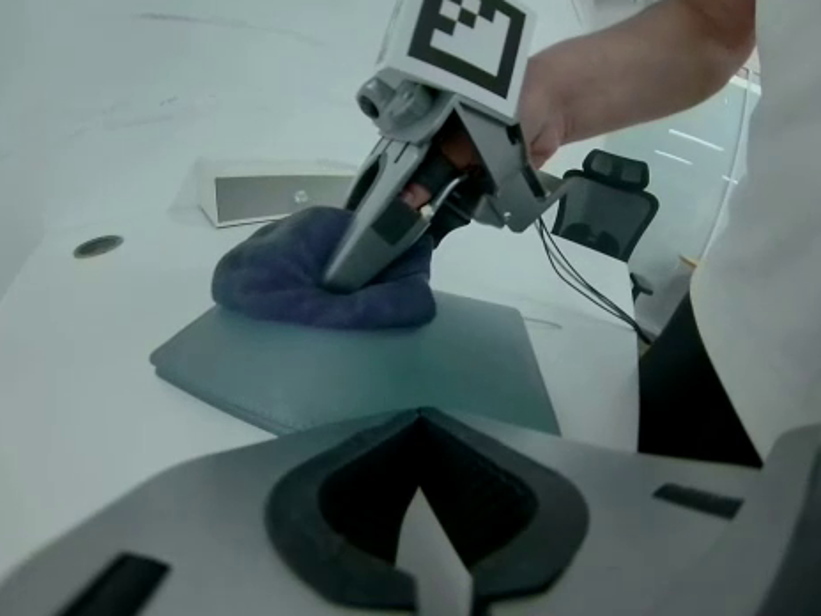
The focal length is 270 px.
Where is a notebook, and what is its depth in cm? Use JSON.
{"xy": [377, 372], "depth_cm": 14.1}
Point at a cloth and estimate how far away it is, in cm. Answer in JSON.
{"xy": [301, 284], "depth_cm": 15.6}
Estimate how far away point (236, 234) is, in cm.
29.4
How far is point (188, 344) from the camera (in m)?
0.119
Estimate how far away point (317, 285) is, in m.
0.160
